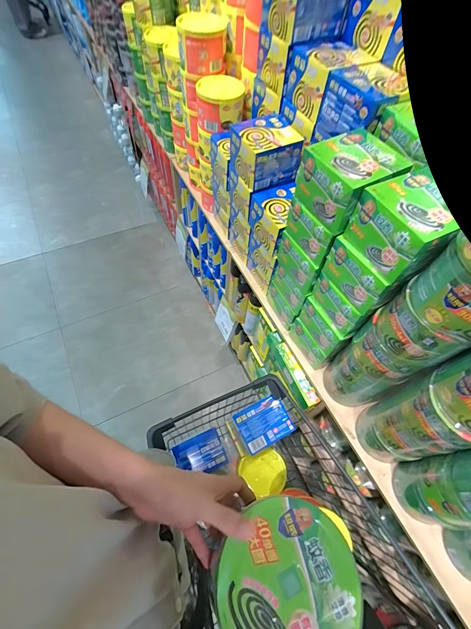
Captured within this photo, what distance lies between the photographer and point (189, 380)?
1645mm

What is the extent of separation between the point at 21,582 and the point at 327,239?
0.588 metres

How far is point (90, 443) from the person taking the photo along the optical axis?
0.332 meters

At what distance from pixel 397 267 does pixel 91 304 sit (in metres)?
1.815

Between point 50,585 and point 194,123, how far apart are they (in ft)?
3.872

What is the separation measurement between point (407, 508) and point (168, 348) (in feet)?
4.555

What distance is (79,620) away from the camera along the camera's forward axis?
202 mm

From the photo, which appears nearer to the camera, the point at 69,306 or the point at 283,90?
the point at 283,90

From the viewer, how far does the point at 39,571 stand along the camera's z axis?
7.58 inches

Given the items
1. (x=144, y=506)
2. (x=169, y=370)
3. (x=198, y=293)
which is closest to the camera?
(x=144, y=506)

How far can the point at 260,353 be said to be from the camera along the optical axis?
1.151 m

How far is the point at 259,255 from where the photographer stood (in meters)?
0.866

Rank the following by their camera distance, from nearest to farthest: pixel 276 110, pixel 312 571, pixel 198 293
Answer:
pixel 312 571 → pixel 276 110 → pixel 198 293

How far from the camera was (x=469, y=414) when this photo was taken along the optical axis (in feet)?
1.451

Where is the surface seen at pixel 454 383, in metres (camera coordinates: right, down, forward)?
(0.343, 0.109, 0.452)

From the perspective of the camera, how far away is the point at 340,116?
595mm

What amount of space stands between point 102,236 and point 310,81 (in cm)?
195.8

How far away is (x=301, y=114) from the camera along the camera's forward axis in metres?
0.688

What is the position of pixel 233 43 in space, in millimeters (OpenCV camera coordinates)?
(-5, -788, 841)

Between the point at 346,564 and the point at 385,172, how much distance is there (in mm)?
531

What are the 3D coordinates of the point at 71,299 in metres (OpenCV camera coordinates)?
(-1.042, -0.093, 1.836)

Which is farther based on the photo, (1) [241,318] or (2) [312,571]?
(1) [241,318]

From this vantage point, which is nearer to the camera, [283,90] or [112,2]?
[283,90]
